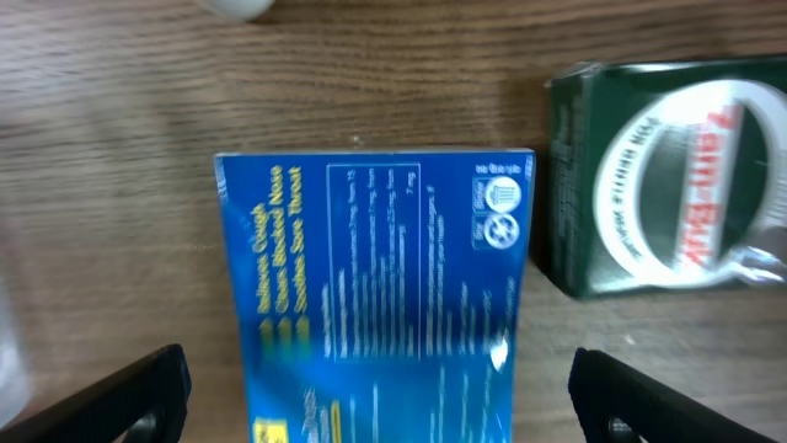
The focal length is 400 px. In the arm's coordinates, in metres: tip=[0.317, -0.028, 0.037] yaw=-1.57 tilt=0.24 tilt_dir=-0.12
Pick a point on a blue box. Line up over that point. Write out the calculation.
Blue box: at (375, 239)
Spot straight below the gripper: (388, 346)
Error right in the image ~ -0.003 m
Error up in the image ~ 0.029 m
Image right, in the arm's axes = (cos(yaw), sin(yaw)) = (cos(-1.57), sin(-1.57)) = (0.001, -1.000)
Image up, in the arm's axes = (-sin(yaw), cos(yaw)) = (1.000, 0.001)
Move = error right * image right + error up * image up = -0.003 * (0.001, -1.000) + 0.029 * (1.000, 0.001) = (0.029, 0.003) m
Target = tip + move = (0.317, -0.028) + (0.029, 0.003) = (0.346, -0.025) m
Length of the move = sqrt(0.029**2 + 0.003**2) = 0.029 m
Lined up to begin with (within 0.02 m)? 0.029 >= 0.02, so no
